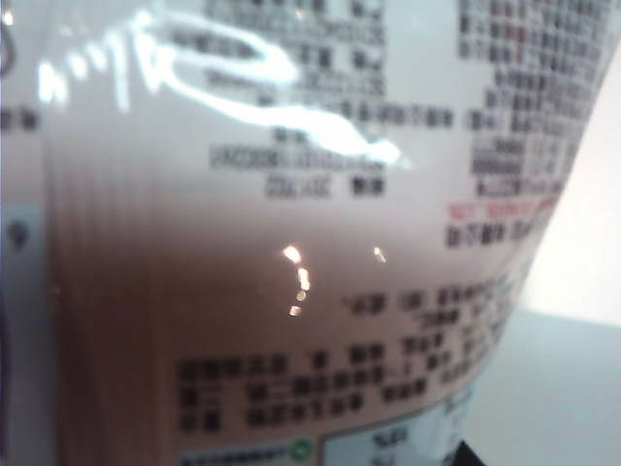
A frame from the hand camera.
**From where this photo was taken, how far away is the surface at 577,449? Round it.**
11 centimetres

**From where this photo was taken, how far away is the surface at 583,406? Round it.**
11 centimetres

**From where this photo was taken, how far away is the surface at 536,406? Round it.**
11 centimetres

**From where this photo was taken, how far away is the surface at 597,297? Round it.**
10 centimetres

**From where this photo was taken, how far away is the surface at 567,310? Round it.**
11 centimetres

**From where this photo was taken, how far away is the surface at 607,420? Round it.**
11 centimetres

